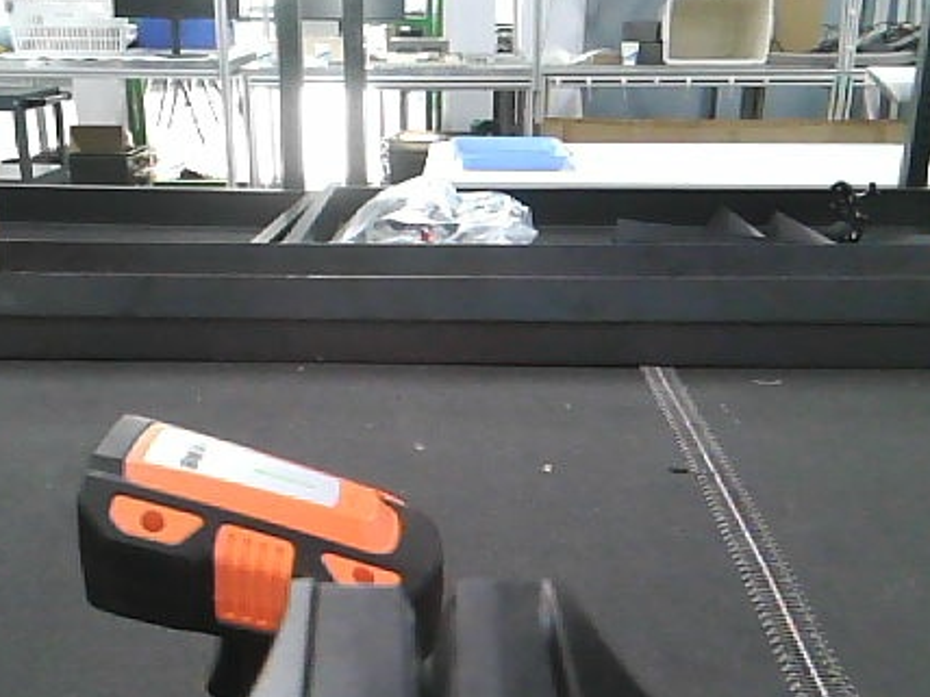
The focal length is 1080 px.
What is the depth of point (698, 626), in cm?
55.8
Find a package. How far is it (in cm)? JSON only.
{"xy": [420, 209], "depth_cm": 167.7}
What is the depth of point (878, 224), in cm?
183.8
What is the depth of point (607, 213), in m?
1.945
